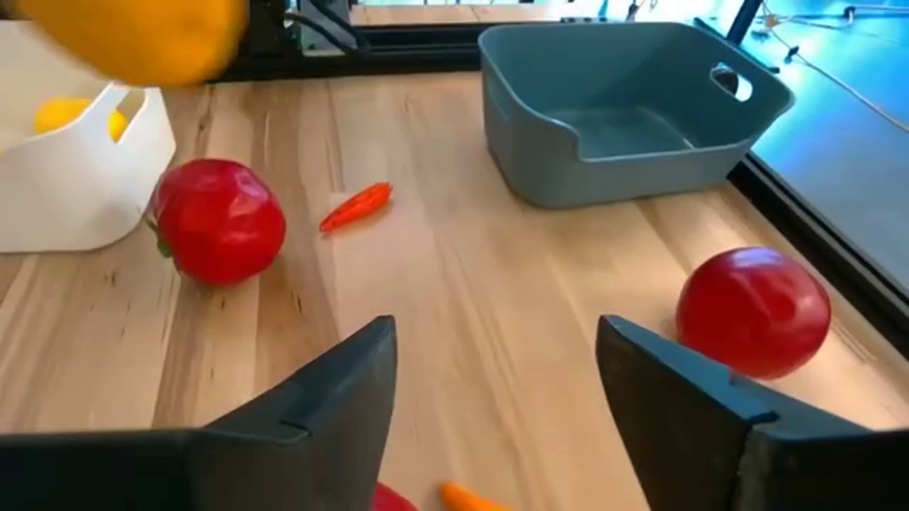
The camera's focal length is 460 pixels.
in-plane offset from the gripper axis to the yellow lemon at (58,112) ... 0.259 m left, 0.041 m up
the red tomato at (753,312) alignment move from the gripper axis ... 0.130 m right, 0.047 m down
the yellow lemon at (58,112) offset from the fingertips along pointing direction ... 0.196 m
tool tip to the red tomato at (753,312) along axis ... 0.102 m
